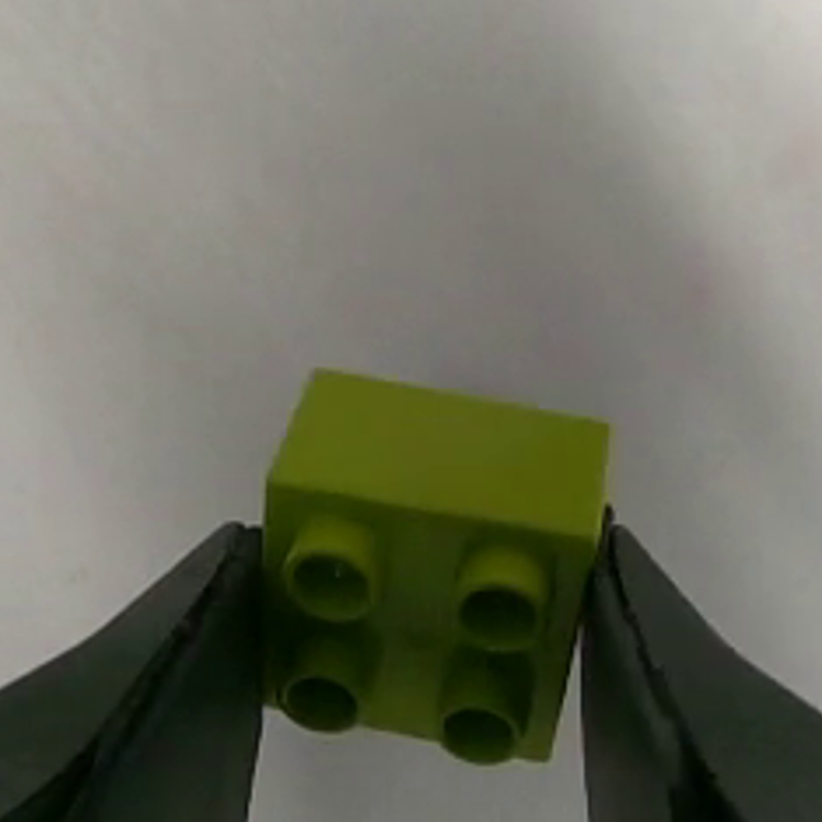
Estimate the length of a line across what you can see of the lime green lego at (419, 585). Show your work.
Actual size: about 3.5 cm
Endpoints: (393, 728), (455, 398)
Apparent size = sqrt((455 - 393)^2 + (728 - 398)^2) = 336 px
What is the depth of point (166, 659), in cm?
10.3
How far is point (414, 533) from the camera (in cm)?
13.0
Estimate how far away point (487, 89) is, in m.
0.204
